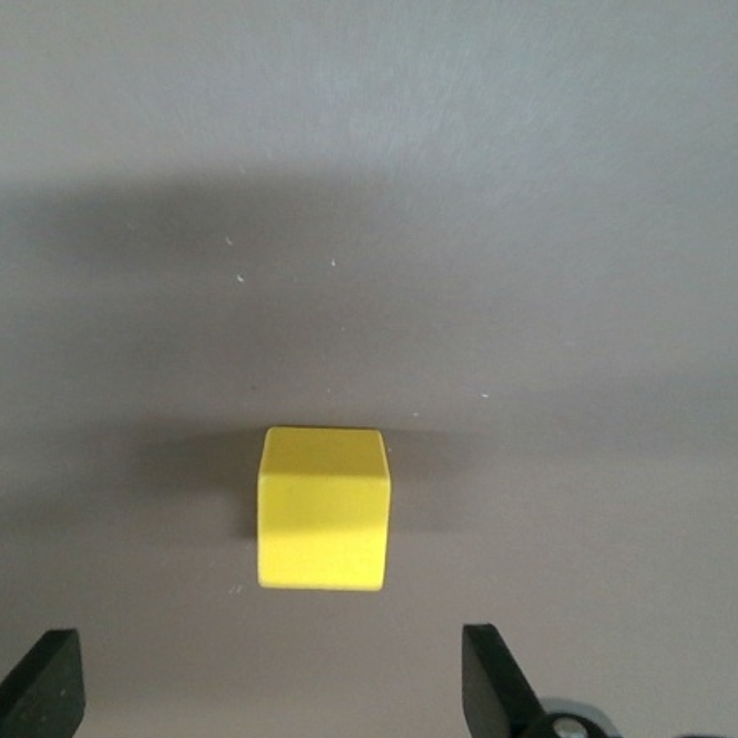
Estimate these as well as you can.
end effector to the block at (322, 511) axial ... 90 mm
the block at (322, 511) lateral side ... right
